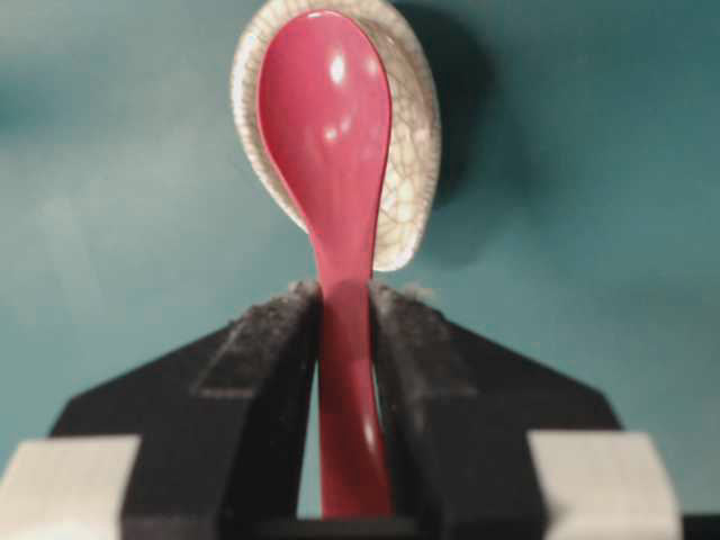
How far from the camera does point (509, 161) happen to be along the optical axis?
226mm

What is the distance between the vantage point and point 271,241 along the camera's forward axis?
0.828 ft

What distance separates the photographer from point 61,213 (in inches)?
10.81

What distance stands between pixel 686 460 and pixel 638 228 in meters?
0.073

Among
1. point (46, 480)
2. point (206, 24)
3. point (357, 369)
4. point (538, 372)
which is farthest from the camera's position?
point (206, 24)

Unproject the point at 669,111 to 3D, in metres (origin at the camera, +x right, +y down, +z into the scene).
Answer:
(0.091, -0.049, 0.212)

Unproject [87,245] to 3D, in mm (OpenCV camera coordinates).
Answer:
(-100, -13, 273)

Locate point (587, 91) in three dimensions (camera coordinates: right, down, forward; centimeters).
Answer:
(6.9, -5.6, 21.7)

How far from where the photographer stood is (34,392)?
290mm

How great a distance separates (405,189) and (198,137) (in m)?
0.083

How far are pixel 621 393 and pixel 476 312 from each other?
5.1cm

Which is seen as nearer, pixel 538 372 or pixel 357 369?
pixel 538 372

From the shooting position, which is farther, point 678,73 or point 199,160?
point 199,160

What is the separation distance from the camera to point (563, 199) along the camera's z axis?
0.734 ft

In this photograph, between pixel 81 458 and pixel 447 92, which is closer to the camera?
pixel 81 458

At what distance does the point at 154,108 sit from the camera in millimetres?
258

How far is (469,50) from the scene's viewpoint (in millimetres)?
225

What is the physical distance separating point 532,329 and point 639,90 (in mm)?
78

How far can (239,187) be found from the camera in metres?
0.253

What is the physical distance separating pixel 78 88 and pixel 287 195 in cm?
9.9

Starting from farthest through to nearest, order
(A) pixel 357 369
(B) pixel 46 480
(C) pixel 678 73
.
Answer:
(C) pixel 678 73 → (A) pixel 357 369 → (B) pixel 46 480

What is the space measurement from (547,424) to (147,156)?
21.1 cm

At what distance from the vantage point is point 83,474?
0.239 feet
